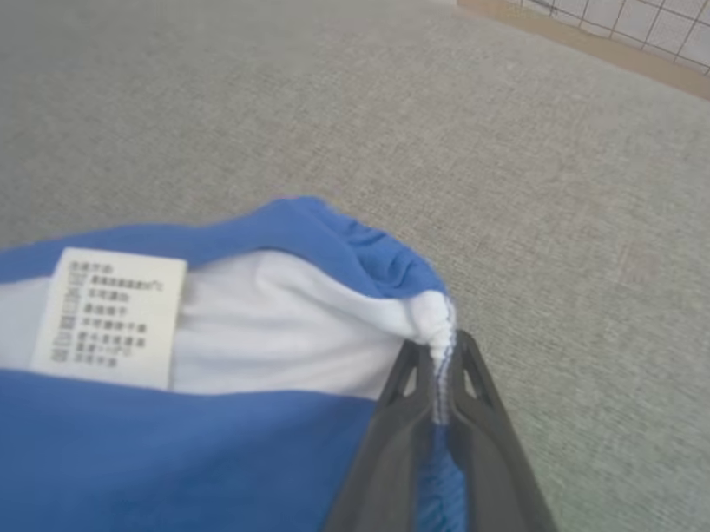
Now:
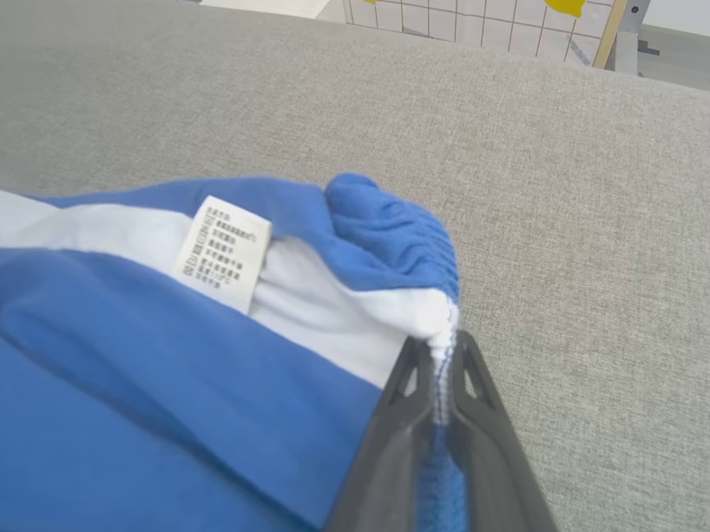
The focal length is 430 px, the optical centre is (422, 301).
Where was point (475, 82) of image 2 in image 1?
[658, 164]
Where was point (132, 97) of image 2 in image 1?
[162, 108]
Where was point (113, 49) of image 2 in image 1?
[155, 19]
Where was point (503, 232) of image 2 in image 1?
[686, 488]
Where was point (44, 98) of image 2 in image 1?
[51, 87]
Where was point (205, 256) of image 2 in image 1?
moved
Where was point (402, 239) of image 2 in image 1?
moved
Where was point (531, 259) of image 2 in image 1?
out of view
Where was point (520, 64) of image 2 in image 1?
out of view
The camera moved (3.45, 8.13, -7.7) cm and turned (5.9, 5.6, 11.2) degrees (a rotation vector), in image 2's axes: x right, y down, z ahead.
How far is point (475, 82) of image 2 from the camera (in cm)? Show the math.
Same point in image 1: (658, 164)
Lens distortion: small
Without the rotation = (658, 164) rotated by (-5.9, -5.6, -11.2) degrees = (576, 180)
Shift in x = 576 - 475 = 101 px
Pixels from centre = 576 - 422 = 154 px
Depth = (focal length * move right - pixels from centre * move ahead) / shift = (430 * 3.45 - 154 * (-7.7)) / 101 = (1483.5 - (-1185.8)) / 101 = 2669.3 / 101 = 26.4 cm
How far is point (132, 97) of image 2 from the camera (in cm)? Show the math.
Same point in image 1: (162, 108)
Lens distortion: too large to triangulate
Estimated depth ~ 24.4 cm
